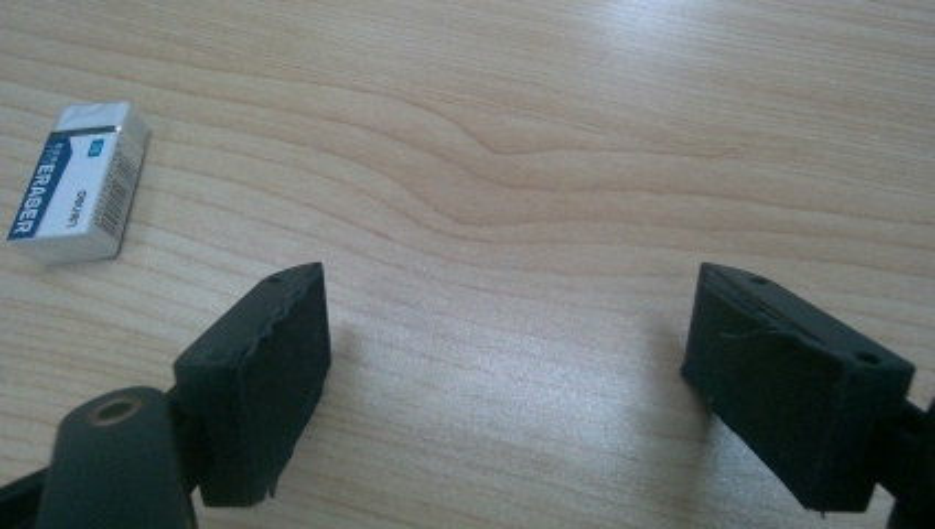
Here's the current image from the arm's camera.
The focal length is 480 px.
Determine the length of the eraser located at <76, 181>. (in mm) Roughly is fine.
45

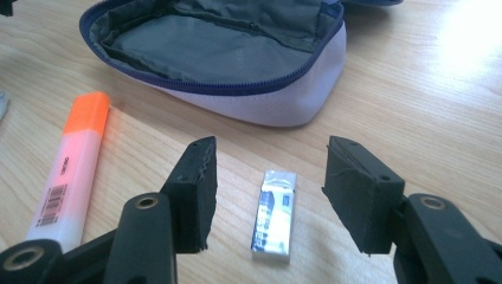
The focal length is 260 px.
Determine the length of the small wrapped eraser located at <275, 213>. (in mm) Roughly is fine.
43

